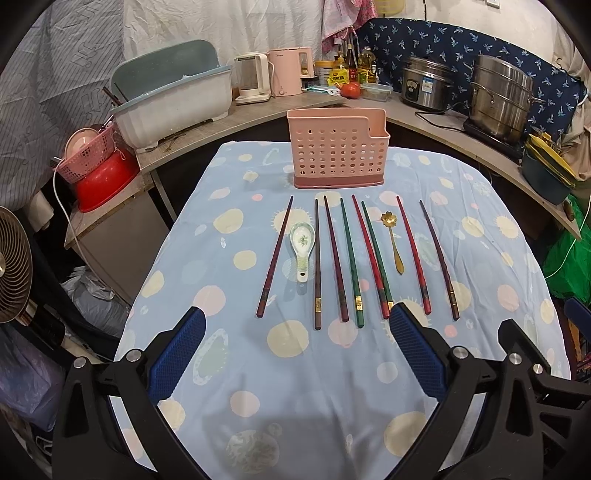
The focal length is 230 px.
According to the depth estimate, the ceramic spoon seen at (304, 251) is 32.2 cm from the camera.
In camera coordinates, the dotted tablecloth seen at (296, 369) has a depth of 21.2 cm.
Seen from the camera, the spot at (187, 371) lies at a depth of 20.5 cm.
